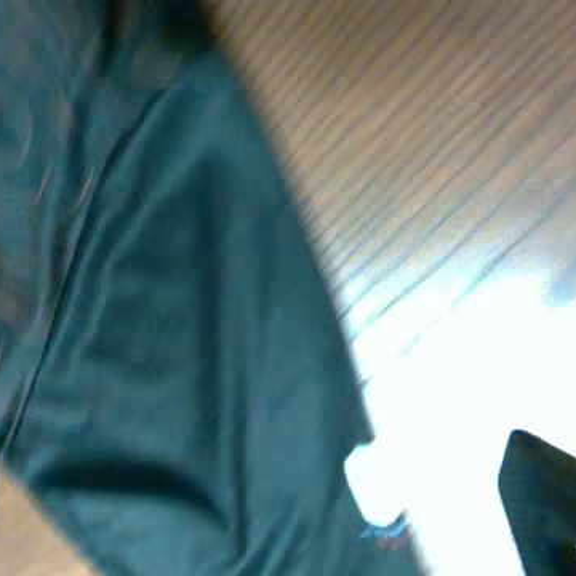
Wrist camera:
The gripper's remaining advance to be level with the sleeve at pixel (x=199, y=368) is 108 mm.
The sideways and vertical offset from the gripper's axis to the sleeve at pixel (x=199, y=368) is 18 mm to the left and 49 mm down.
